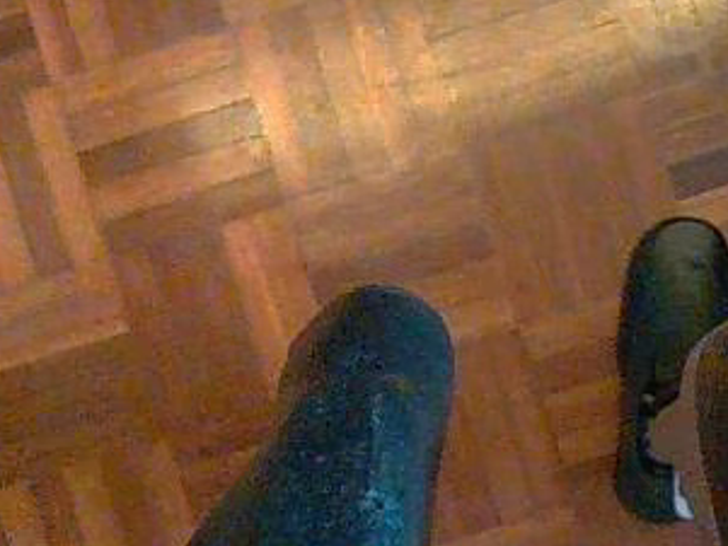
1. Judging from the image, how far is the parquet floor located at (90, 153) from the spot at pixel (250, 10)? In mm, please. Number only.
139
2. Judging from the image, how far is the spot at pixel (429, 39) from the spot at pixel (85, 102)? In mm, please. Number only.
227
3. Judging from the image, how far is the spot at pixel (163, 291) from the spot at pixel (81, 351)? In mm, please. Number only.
67
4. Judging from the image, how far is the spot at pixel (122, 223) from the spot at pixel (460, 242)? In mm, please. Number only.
220
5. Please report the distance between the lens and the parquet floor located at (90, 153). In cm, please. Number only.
67.1
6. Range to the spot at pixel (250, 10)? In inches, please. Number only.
25.6
